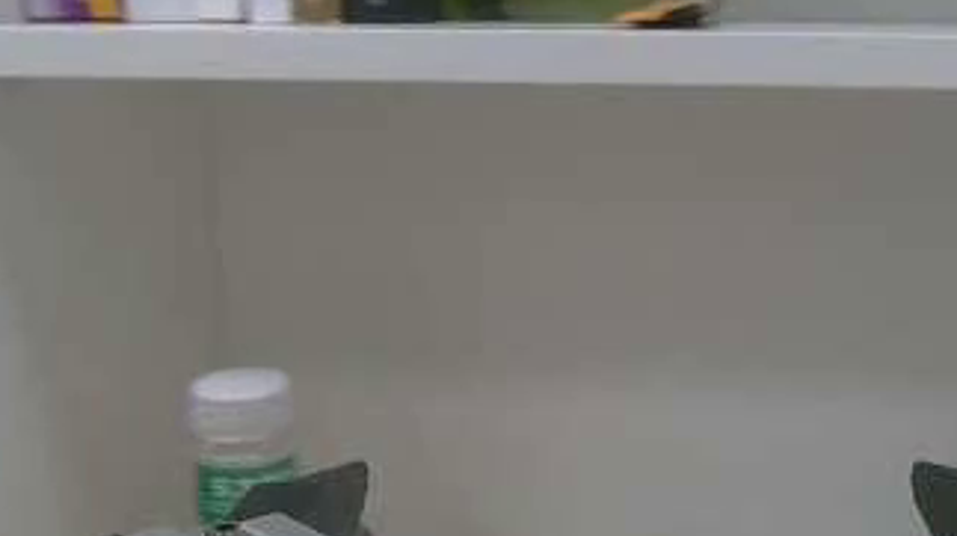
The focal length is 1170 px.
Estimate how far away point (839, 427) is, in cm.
66.1
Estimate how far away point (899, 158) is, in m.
0.63
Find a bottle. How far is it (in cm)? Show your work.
Position in the image: (238, 407)
Opposite edges: (195, 450), (292, 440)
Size in the image = sqrt((292 - 195)^2 + (450 - 440)^2) = 98 px
Real size ≈ 3.7 cm
Depth = focal length * real size / size in the image = 1170 * 3.7 / 98 = 44.2 cm
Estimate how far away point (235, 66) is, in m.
0.41
